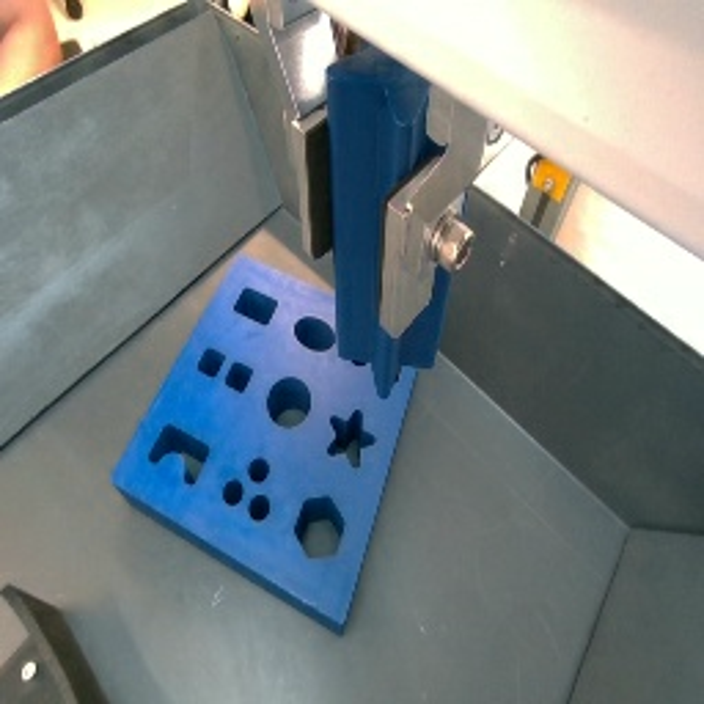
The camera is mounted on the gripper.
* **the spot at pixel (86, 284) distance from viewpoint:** 478 millimeters.
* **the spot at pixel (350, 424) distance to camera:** 424 millimeters.
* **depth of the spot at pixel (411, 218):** 108 millimeters.
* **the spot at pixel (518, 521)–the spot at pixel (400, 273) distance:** 376 millimeters.
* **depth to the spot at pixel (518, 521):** 428 millimeters.
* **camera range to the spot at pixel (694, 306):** 547 millimeters.
